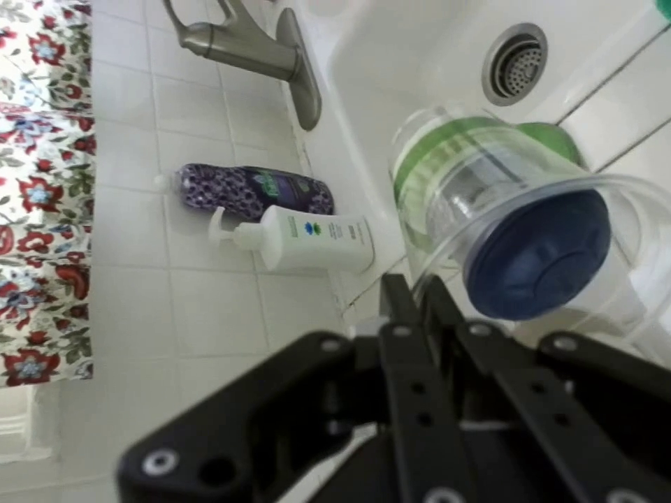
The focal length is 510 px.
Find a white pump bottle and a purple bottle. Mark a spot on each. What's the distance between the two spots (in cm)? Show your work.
White pump bottle: at (320, 237), depth ≈ 61.6 cm
Purple bottle: at (253, 190), depth ≈ 68.2 cm
Gap in the image plane ≈ 11.1 cm
Depth gap = 68.2 − 61.6 = 6.6 cm
Total distance = √(gap in the image plane² + depth gap²) = √(11.1² + 6.6²) = 12.9 cm
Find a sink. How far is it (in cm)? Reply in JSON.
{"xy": [372, 77], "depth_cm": 82.6}
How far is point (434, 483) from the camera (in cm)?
7.2
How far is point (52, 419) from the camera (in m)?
0.446
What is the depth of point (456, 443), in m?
0.081
